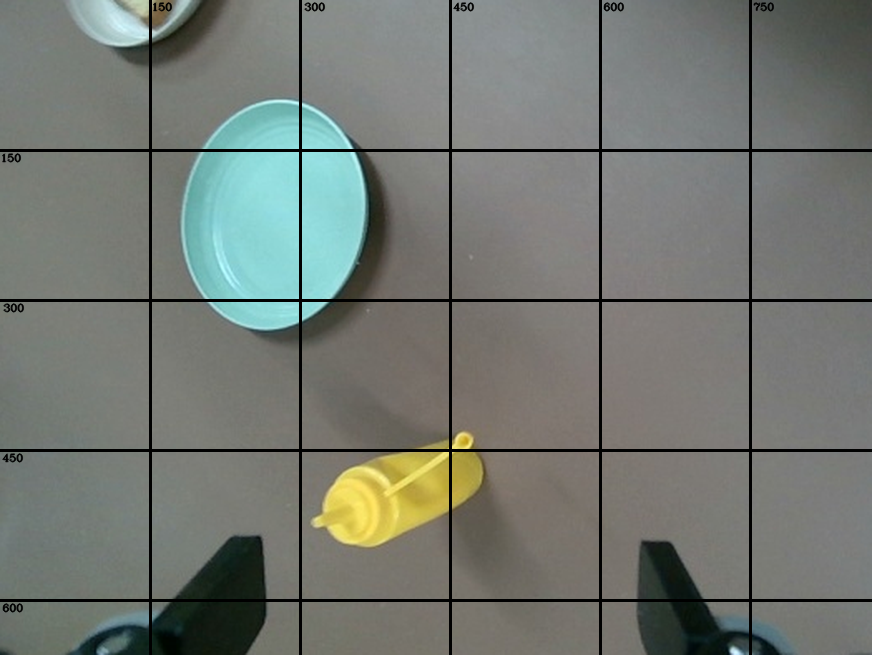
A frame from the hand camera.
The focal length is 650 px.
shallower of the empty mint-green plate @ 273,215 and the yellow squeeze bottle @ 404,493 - The yellow squeeze bottle.
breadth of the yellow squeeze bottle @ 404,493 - 50 millimeters.
